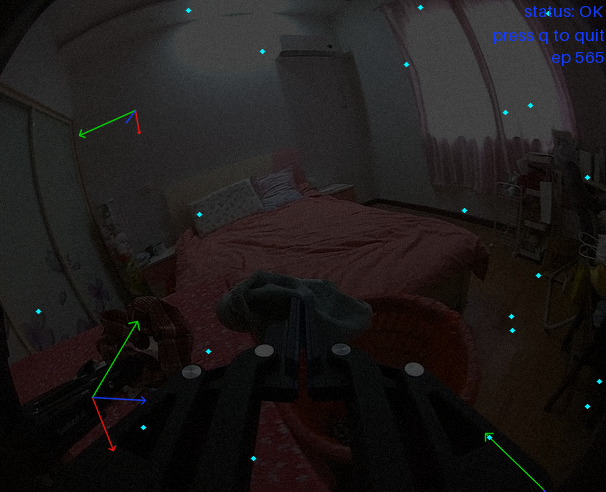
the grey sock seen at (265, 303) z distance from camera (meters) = 0.12
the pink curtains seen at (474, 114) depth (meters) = 1.42
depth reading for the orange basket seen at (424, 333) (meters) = 0.33
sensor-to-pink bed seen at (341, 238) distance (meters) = 1.22
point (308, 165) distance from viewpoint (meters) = 2.61
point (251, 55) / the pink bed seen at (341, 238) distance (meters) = 2.40
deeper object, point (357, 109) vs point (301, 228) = point (357, 109)
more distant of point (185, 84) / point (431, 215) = point (431, 215)
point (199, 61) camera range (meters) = 1.74
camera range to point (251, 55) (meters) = 1.96
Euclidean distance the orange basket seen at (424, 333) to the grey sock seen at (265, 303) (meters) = 0.32
